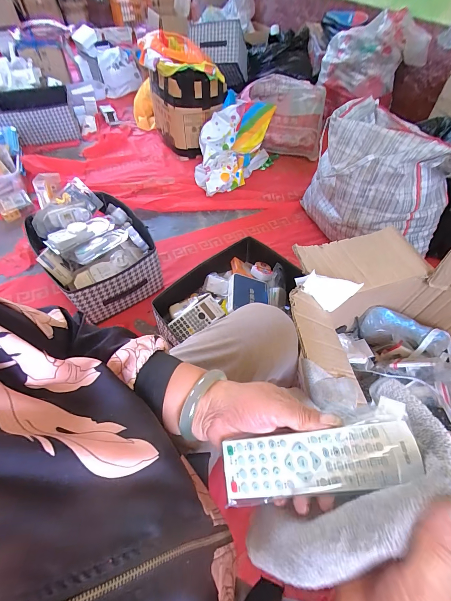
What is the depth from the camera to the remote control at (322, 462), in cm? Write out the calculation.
Opposite edges: (225, 475), (420, 451)
Physical size parallel to the image plane ~ 16.4 cm
Apparent size = sqrt((420 - 225)**2 + (475 - 451)**2) = 196 px
Focal length ~ 280 px
Depth = focal length * physical size / apparent size = 280 * 16.4 / 196 = 23.4 cm
